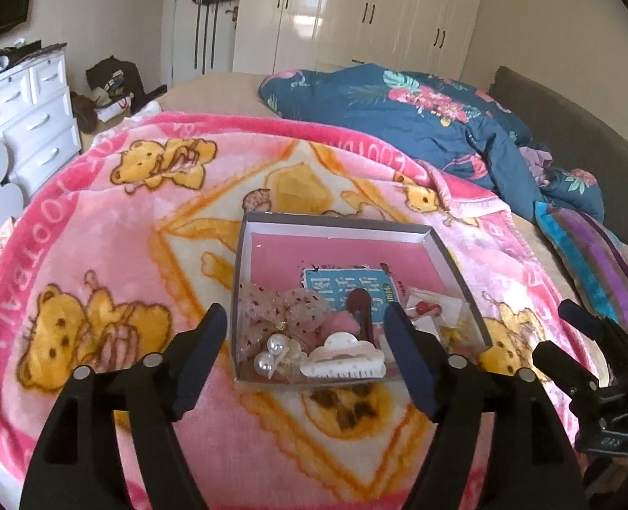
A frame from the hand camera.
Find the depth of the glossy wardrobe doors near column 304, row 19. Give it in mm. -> ~1707 mm
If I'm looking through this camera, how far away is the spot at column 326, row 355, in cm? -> ~23.5 cm
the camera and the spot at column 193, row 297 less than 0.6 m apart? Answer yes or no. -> yes
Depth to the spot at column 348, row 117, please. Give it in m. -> ~0.582 m
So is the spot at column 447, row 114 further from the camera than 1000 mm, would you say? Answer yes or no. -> no
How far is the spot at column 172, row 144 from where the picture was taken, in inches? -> ~18.2 in
